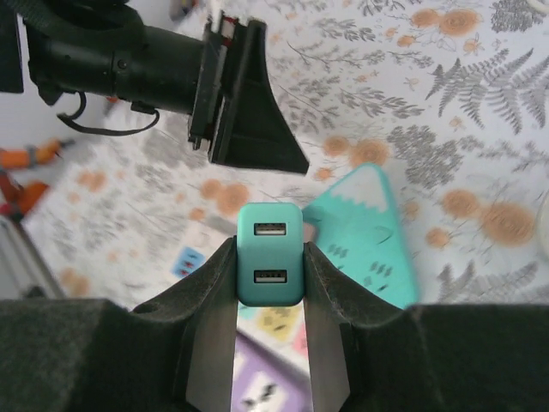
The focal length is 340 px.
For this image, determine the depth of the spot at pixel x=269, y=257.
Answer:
Estimated at 12.5 cm.
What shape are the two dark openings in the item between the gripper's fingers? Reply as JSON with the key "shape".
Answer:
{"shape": "rectangle"}
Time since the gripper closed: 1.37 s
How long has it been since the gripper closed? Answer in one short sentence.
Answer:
It has been 1.37 s since the gripper closed.
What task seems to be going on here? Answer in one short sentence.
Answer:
A gripper is carrying a small item over a table, though its goal isn't clear.
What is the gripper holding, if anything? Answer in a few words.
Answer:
A small mint-green block
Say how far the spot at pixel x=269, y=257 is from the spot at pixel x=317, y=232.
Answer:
Just about 19.8 cm.
